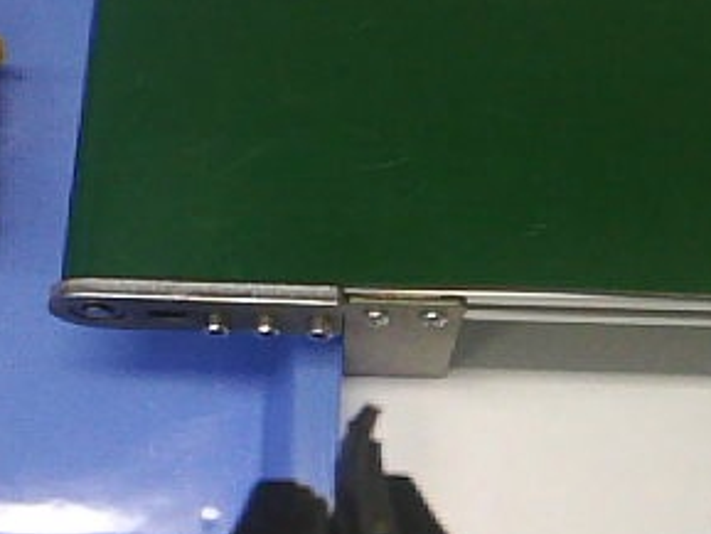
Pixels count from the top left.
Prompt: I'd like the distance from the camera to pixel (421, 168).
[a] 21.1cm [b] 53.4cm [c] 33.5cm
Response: c

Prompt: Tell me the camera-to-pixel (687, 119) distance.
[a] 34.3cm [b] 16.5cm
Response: a

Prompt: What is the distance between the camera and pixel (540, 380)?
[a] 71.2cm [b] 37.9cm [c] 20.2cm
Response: b

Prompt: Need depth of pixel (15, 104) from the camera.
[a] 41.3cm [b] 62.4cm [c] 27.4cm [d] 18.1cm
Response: a

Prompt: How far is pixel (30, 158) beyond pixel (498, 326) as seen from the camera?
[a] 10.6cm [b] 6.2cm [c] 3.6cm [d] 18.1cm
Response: b

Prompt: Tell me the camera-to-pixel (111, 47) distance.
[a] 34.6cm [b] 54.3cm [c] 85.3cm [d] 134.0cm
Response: a

